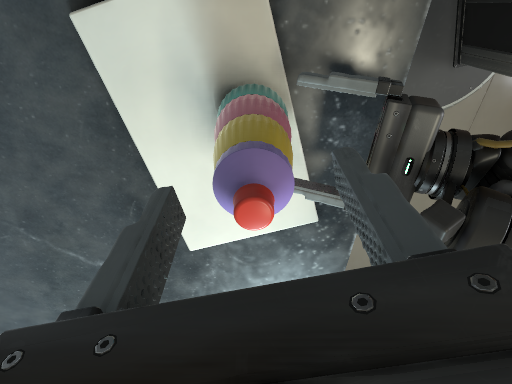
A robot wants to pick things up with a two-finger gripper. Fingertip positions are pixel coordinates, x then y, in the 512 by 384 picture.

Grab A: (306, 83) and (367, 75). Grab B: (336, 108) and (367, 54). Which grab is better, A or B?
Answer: B

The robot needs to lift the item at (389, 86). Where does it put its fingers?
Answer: [[339, 100], [345, 60]]

